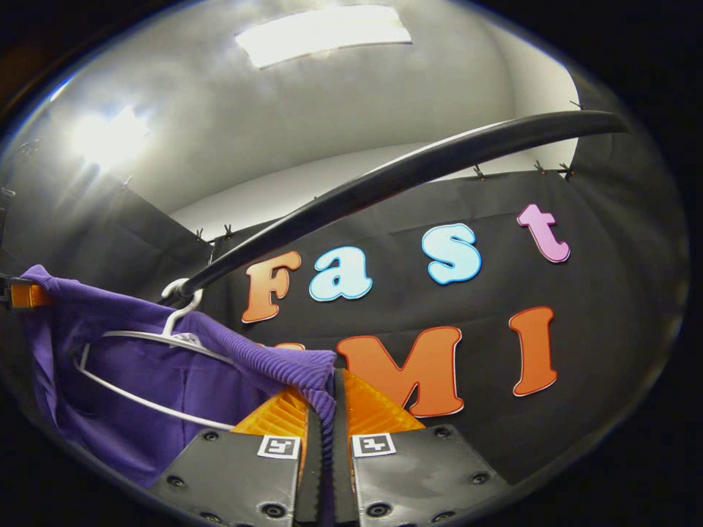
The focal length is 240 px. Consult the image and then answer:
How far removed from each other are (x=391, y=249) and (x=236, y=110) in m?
1.84

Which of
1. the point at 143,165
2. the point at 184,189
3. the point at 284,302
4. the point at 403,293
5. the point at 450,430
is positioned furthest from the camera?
the point at 184,189

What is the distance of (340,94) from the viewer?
1.40m

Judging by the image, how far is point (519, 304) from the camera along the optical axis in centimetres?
56.4

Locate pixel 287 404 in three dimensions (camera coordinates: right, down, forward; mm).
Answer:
(-29, 77, 90)

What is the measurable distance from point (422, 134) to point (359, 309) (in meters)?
1.97

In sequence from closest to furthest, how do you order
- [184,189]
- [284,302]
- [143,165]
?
[284,302] < [143,165] < [184,189]

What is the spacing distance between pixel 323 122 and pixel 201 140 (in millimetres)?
1139

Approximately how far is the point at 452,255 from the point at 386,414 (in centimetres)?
72.9

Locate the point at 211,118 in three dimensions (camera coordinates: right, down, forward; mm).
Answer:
(-1138, -1445, 1369)

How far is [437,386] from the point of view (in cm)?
54.0

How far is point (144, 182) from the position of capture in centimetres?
172.9

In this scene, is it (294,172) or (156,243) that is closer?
(156,243)

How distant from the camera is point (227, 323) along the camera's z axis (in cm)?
93.4

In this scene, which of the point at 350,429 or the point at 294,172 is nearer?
the point at 350,429

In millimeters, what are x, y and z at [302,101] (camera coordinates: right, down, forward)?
(-341, -1489, 1421)

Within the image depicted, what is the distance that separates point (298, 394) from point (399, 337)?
0.60 meters

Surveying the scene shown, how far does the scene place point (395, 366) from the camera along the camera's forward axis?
61.1 centimetres

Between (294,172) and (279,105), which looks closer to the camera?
(279,105)

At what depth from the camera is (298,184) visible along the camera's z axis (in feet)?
6.00

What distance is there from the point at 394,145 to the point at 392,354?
2.05 metres

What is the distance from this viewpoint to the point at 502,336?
54.1cm

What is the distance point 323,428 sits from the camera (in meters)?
0.07
